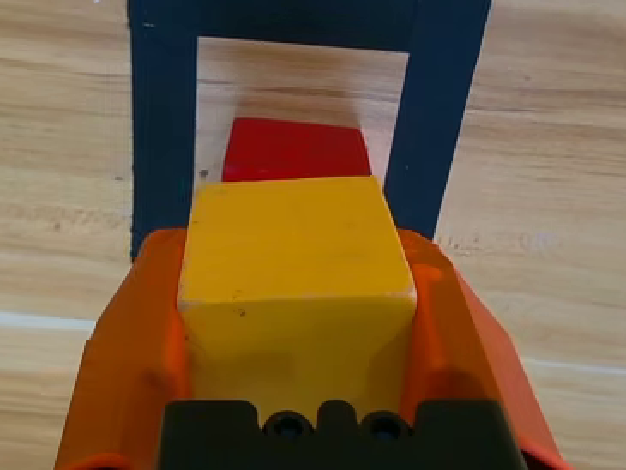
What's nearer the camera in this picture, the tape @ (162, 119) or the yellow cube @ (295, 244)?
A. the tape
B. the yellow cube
B
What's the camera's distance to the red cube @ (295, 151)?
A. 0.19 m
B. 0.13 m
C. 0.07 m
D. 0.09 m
A
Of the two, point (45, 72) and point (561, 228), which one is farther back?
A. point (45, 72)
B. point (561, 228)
B
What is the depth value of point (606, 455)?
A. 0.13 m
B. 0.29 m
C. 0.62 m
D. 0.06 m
B
